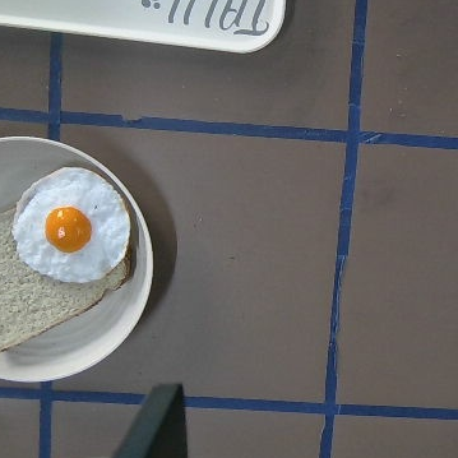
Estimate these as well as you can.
(1) In three-dimensional space, how far apart are the bread near (15,301) and the fried egg near (73,221)?
A: 8.5 centimeters
B: 12.6 centimeters
Solution: A: 8.5 centimeters
(2) Give me the width of the fried egg, please.
A: 16.5 centimeters
B: 8.6 centimeters
Solution: B: 8.6 centimeters
(3) Depth reading at the bread near (15,301)?
A: 19.3 centimeters
B: 12.4 centimeters
C: 46.7 centimeters
D: 30.0 centimeters
Solution: C: 46.7 centimeters
(4) Estimate the camera's range to the fried egg.
A: 78.3 centimeters
B: 25.9 centimeters
C: 45.1 centimeters
D: 136.1 centimeters
Solution: C: 45.1 centimeters
